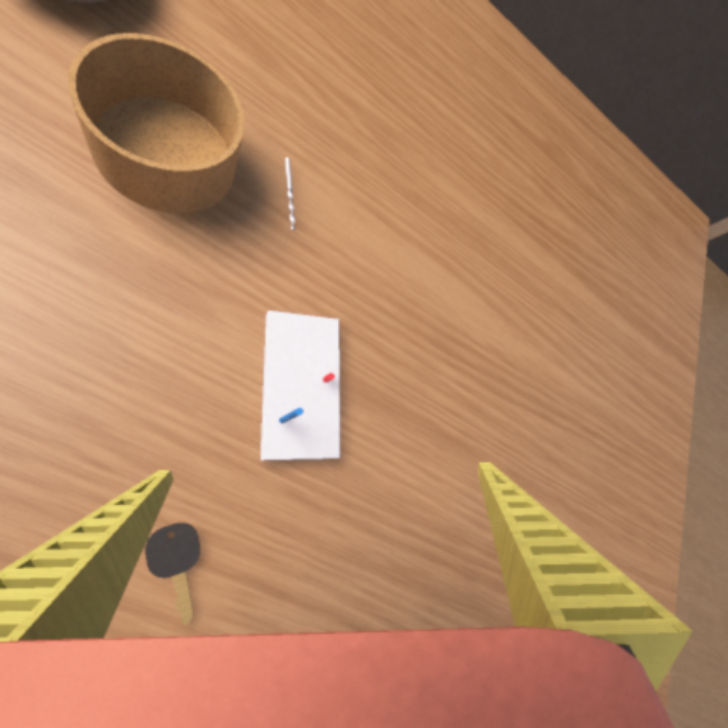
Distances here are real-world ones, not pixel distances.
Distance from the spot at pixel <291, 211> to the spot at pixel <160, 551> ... 0.236m
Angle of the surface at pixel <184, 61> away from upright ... 2 deg
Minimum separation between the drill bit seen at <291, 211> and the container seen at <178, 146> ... 0.037m
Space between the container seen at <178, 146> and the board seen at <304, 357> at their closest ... 0.083m
